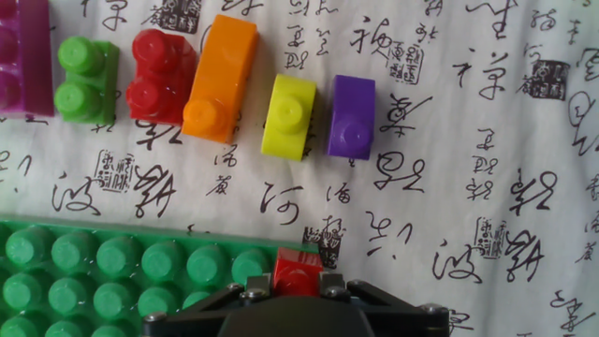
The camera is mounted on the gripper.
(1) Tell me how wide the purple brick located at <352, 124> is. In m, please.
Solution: 0.030 m
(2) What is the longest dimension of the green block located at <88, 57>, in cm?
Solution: 5.9 cm
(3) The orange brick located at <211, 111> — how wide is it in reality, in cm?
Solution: 3.6 cm
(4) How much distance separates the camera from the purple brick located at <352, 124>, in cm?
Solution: 28.7 cm
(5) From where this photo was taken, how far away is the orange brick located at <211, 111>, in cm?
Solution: 28.1 cm
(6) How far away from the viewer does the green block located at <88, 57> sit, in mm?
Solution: 298 mm
